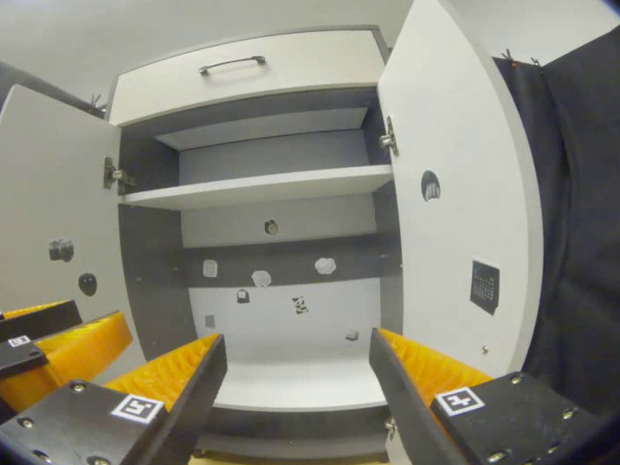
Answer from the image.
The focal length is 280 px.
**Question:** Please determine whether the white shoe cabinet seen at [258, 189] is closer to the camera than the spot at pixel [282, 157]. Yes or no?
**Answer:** Yes.

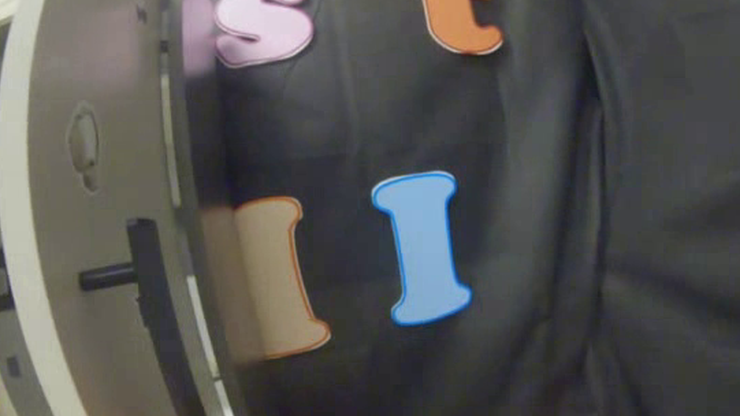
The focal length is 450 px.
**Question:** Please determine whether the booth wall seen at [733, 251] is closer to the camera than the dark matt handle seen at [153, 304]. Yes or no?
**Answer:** No.

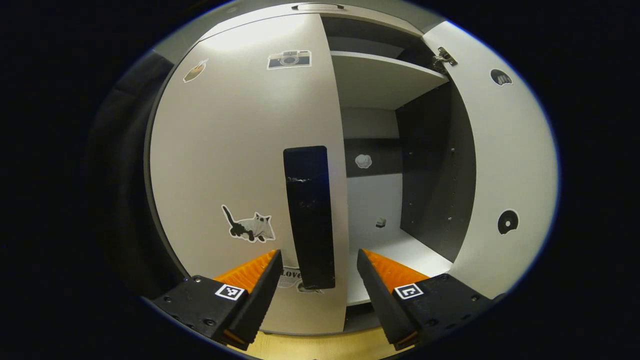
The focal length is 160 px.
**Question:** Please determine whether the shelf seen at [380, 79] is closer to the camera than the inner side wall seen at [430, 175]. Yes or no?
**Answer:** Yes.

